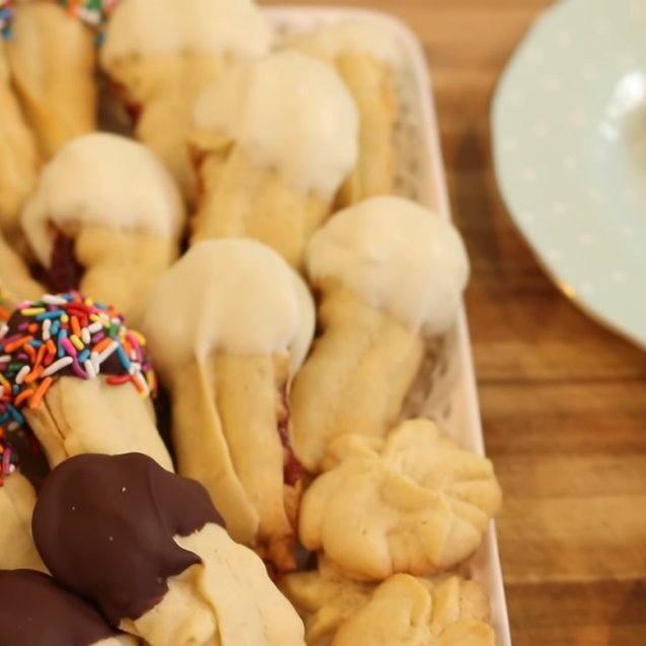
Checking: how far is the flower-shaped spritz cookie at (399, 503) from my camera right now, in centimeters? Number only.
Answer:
26.9
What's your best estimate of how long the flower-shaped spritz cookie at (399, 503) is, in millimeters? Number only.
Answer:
37
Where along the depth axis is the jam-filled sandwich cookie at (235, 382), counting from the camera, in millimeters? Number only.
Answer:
276
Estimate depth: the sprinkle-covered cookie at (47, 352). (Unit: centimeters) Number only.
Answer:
26.2
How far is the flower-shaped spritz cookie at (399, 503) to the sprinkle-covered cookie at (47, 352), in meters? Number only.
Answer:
0.069
